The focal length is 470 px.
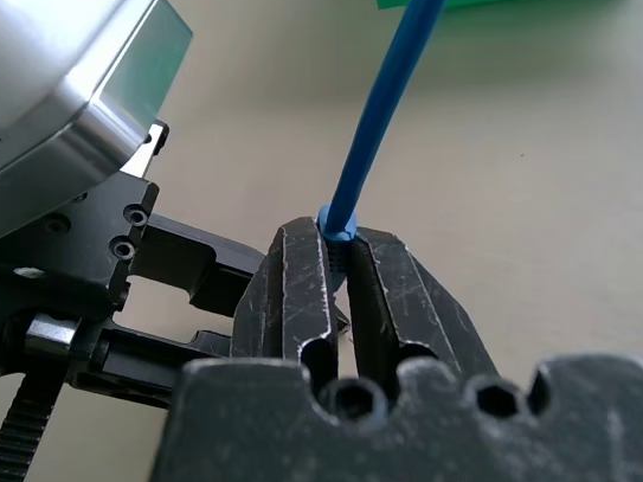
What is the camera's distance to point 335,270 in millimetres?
95

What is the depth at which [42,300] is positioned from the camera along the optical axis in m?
0.10

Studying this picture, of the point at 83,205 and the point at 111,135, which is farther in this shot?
the point at 83,205

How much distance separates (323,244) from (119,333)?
0.06m

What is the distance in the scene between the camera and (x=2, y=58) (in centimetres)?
6.1

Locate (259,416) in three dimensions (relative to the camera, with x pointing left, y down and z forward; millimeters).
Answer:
(6, 18, 47)

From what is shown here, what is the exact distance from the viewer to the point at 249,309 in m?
0.07

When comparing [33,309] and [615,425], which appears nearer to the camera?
[615,425]

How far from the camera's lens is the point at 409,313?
0.07m

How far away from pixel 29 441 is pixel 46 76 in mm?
77

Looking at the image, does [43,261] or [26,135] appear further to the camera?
[43,261]

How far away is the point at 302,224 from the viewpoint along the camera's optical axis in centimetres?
9.3

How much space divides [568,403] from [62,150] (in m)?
0.07

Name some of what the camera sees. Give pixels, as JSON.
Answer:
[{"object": "blue cable", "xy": [394, 87]}]

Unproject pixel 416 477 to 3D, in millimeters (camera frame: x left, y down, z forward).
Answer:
(-8, 21, 42)

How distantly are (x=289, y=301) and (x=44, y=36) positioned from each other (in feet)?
0.17

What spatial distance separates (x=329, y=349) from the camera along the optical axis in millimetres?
65

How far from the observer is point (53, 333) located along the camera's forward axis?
9.6 centimetres
